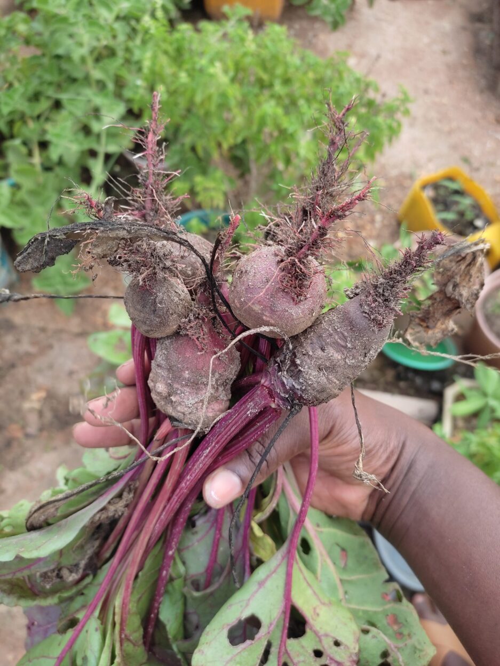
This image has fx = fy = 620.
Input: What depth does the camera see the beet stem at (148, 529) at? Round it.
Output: 15 inches
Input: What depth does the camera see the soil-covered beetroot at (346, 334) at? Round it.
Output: 13 inches
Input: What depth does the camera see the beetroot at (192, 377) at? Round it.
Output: 14 inches
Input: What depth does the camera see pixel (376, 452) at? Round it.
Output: 16 inches
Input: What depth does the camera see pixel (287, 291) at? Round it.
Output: 12 inches
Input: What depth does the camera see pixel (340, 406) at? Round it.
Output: 16 inches
